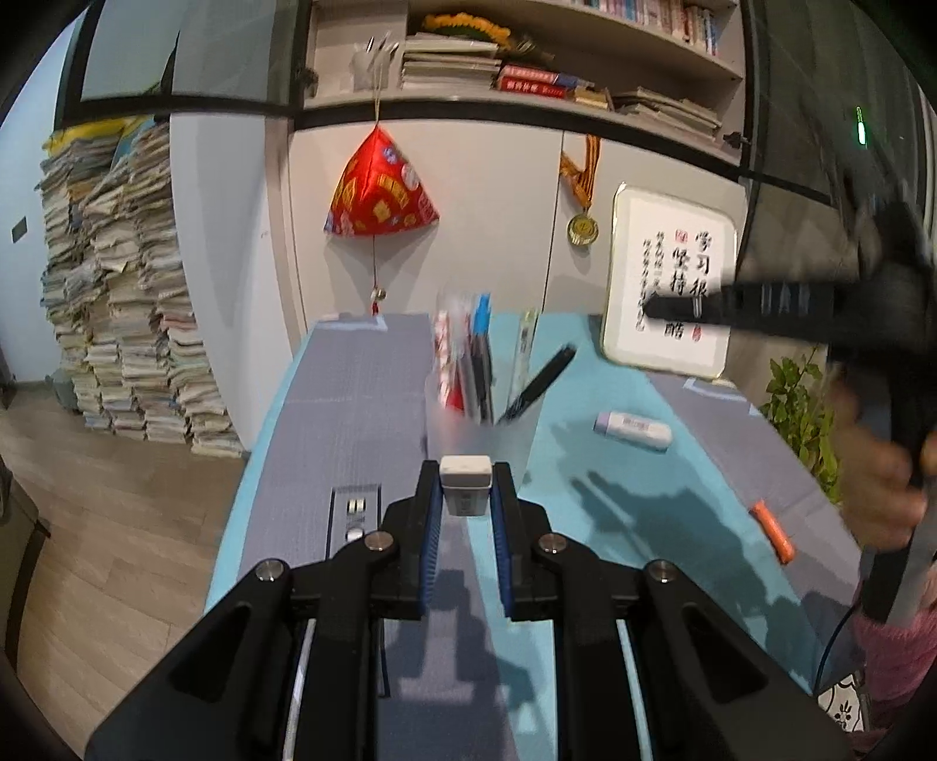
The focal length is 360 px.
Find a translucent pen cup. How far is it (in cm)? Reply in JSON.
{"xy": [450, 432], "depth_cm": 21.1}
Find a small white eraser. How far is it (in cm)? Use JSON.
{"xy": [463, 474], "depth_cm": 11.1}
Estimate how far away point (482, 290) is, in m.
0.727
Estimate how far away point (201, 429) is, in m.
0.862
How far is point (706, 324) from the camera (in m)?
0.138
